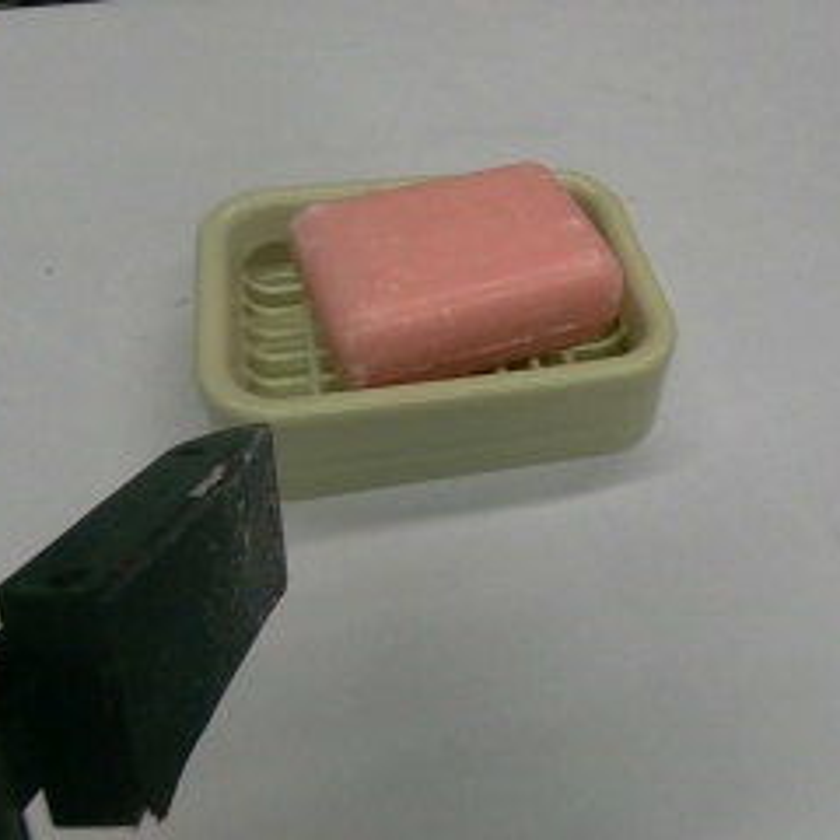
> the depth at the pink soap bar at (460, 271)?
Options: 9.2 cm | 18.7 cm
18.7 cm
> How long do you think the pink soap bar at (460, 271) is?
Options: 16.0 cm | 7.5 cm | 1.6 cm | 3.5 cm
7.5 cm
